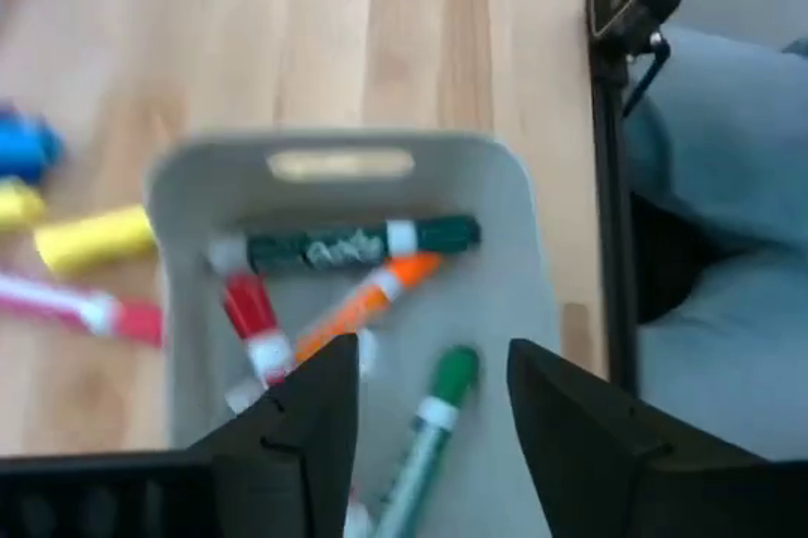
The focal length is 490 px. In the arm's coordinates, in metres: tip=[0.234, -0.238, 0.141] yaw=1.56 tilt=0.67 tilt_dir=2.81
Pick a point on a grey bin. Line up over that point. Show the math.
Grey bin: at (198, 299)
Where the gripper would land: (350, 388)
Offset right in the image: about -0.071 m
Offset up in the image: about 0.036 m
Image right, in the arm's axes = (cos(yaw), sin(yaw)) = (cos(1.56), sin(1.56)) = (0.011, 1.000)
Image up, in the arm's axes = (-sin(yaw), cos(yaw)) = (-1.000, 0.011)
Move = offset right * image right + offset up * image up = -0.071 * (0.011, 1.000) + 0.036 * (-1.000, 0.011) = (-0.037, -0.071) m
Target = tip + move = (0.234, -0.238) + (-0.037, -0.071) = (0.197, -0.309) m
Length of the move = sqrt((-0.037)^2 + (-0.071)^2) = 0.080 m
Lined up to begin with (within 0.02 m)? 0.080 >= 0.02, so no
